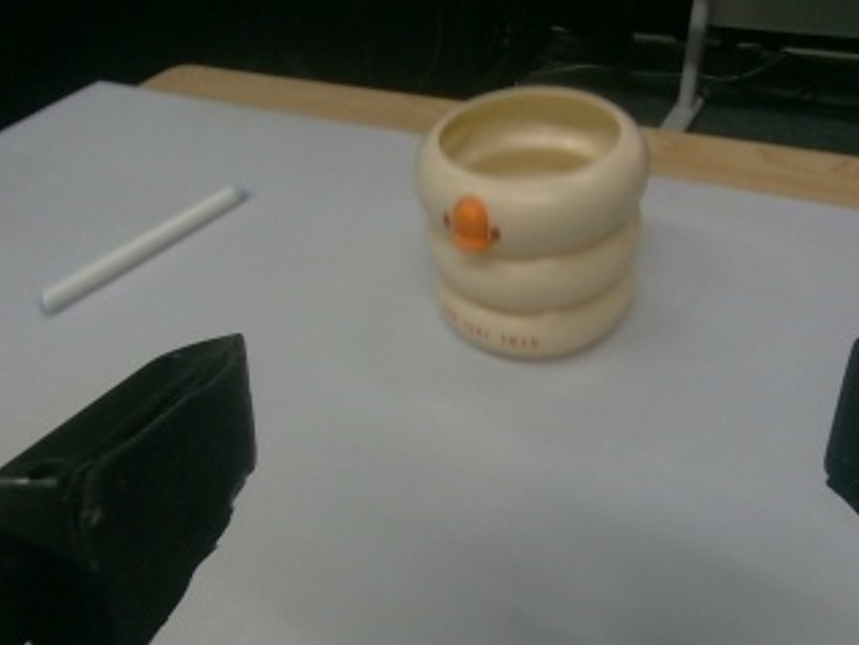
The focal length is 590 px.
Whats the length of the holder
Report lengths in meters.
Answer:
0.129 meters.
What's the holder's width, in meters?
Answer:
0.090 meters.
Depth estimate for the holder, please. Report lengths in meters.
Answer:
0.227 meters.
